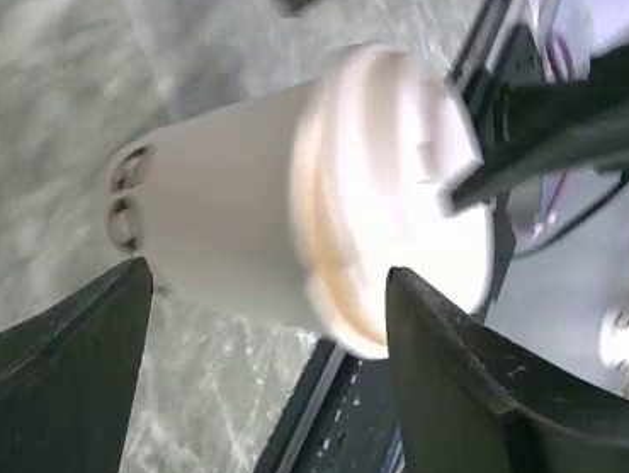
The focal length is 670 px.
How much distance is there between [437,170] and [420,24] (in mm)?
290

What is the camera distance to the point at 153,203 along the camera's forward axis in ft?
0.704

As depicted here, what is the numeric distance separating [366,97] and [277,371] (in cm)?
18.6

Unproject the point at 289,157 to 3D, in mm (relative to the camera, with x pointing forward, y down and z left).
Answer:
(169, -20, 6)

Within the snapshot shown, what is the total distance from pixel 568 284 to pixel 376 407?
35.2cm

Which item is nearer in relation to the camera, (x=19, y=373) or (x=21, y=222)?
(x=19, y=373)

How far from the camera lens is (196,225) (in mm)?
199

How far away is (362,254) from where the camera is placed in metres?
0.166

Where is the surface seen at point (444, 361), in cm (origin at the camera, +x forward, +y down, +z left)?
(9.6, 1.8, -1.8)

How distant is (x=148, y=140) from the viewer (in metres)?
0.236

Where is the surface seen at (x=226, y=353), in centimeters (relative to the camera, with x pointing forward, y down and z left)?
(29.8, 5.1, 3.9)

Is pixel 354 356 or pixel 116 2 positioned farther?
pixel 354 356

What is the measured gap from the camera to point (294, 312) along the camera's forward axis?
0.182 metres

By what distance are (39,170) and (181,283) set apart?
64mm

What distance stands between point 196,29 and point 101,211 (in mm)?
92

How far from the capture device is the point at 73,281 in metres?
0.237

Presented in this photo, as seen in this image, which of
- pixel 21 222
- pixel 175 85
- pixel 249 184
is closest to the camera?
pixel 249 184

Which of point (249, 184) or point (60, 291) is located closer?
point (249, 184)

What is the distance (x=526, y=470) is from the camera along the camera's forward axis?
64mm

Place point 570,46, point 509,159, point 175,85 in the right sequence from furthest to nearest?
point 570,46 → point 175,85 → point 509,159

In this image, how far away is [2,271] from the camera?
216 millimetres

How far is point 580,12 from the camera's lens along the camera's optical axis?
2.328 feet

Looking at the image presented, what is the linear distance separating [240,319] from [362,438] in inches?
4.78
